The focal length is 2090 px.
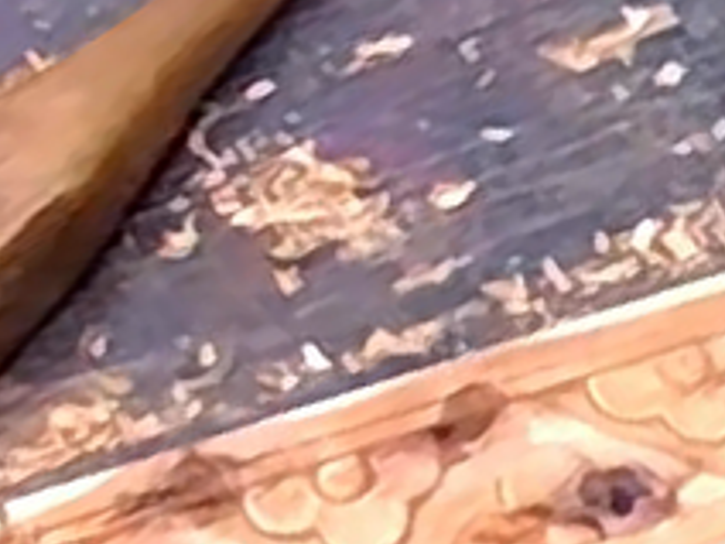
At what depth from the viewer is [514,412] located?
644 millimetres

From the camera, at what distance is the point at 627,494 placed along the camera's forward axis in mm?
622

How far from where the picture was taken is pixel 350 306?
0.711 m

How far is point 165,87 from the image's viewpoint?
29.45 inches

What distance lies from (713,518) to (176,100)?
0.257 meters

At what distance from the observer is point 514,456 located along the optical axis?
0.635 meters

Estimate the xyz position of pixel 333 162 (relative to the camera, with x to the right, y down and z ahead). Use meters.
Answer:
(-0.010, -0.039, 0.748)

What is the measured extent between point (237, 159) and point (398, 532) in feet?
0.611

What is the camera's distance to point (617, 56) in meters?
0.768

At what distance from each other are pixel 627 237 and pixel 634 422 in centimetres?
9.4

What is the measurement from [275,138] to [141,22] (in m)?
0.062

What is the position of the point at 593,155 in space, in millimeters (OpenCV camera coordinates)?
(82, -41, 739)

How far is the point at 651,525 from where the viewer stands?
617 mm

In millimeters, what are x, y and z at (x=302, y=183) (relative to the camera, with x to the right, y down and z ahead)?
(-21, -31, 744)

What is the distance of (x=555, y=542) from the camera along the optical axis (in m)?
0.616

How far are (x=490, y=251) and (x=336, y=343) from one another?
6.3cm

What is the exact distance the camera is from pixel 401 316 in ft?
2.319

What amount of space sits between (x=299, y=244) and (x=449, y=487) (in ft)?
0.441
